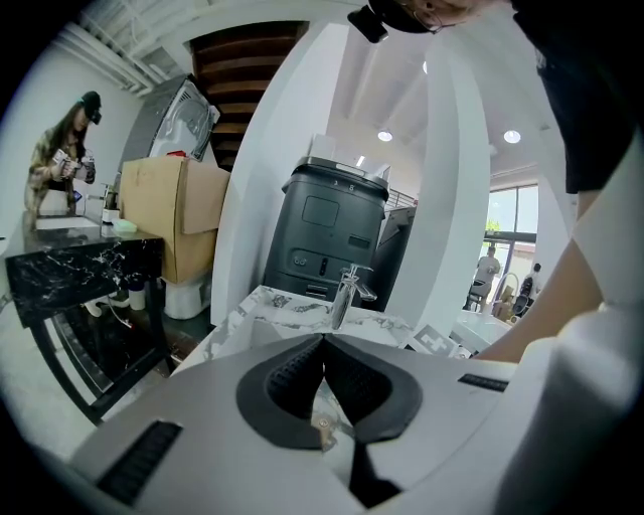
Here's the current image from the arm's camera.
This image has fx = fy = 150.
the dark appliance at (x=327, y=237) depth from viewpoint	27.7 in
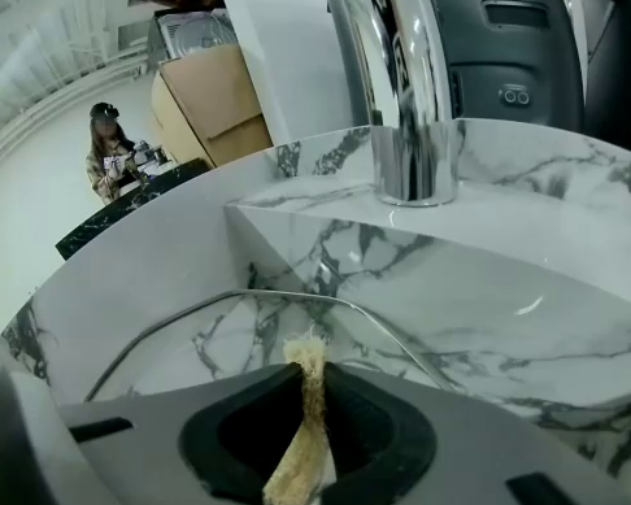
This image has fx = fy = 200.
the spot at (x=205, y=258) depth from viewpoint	8.6 in
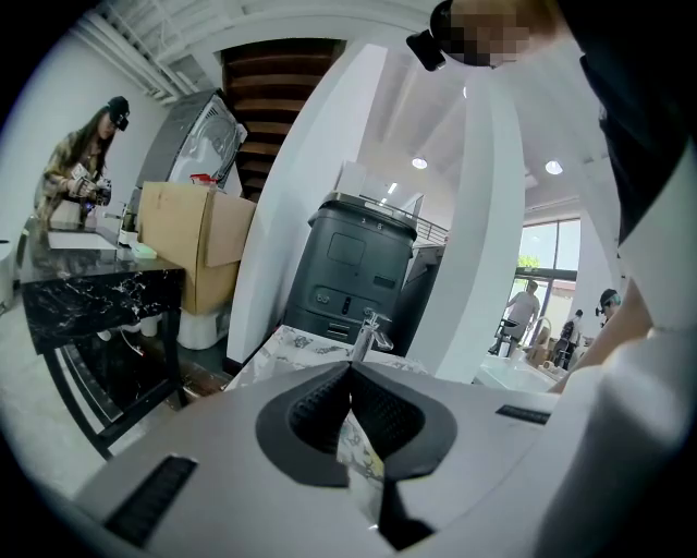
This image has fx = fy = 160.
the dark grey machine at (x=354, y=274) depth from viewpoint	29.6 in
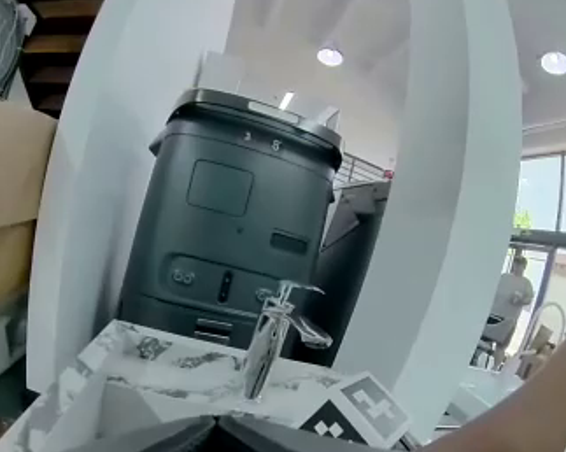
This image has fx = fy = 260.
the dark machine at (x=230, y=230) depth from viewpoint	26.9 in
